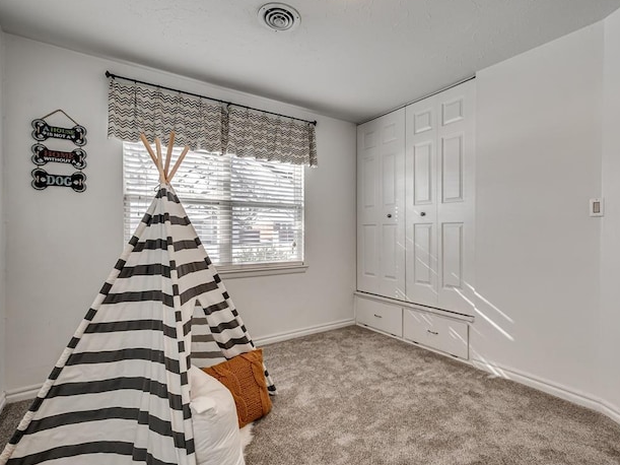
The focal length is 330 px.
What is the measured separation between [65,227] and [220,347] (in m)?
1.41

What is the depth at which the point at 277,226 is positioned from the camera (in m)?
3.38

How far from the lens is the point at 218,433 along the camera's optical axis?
1455 millimetres

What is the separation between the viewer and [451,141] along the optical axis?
9.67 feet

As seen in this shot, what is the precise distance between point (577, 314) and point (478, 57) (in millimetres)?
1924

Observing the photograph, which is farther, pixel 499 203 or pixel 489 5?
pixel 499 203

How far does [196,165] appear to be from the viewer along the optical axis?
9.47 ft

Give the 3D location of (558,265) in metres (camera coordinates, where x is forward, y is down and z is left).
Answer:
(2.23, 0.22, -1.68)

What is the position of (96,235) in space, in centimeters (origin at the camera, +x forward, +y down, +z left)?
(245, 2, 158)

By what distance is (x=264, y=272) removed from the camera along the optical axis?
10.6 ft

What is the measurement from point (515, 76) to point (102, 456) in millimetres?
3415

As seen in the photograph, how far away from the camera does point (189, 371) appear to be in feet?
5.62

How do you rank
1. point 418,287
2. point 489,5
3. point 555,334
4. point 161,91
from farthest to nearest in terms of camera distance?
point 418,287, point 161,91, point 555,334, point 489,5

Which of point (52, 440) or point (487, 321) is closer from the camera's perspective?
point (52, 440)

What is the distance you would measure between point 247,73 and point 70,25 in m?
1.18

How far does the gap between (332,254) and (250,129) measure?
1612mm

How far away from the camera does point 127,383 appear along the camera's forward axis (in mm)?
1543

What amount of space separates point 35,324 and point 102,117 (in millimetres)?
1542

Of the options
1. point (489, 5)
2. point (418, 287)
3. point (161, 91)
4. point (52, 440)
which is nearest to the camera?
point (52, 440)

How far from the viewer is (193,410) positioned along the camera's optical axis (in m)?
1.44

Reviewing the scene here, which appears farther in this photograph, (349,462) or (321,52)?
(321,52)

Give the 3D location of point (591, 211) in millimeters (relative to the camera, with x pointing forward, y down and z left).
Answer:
(2083, -130, -1767)

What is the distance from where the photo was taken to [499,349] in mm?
2550
